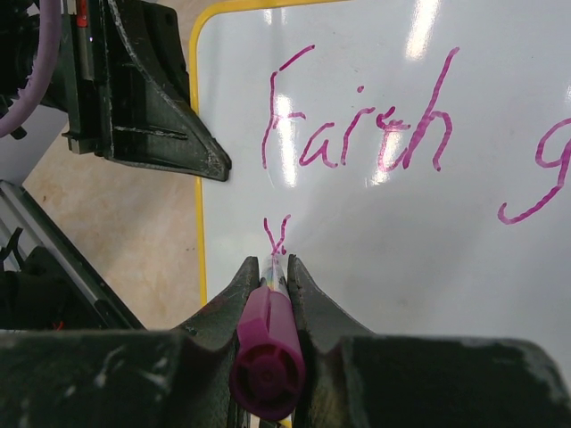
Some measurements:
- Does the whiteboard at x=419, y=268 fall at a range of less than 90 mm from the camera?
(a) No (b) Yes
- a
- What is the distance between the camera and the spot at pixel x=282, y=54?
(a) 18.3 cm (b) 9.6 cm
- a
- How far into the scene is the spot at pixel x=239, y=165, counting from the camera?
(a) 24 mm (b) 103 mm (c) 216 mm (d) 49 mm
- c
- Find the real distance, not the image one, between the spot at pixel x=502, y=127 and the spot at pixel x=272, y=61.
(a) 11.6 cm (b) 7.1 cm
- a
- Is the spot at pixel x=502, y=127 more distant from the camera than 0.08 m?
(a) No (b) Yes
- b
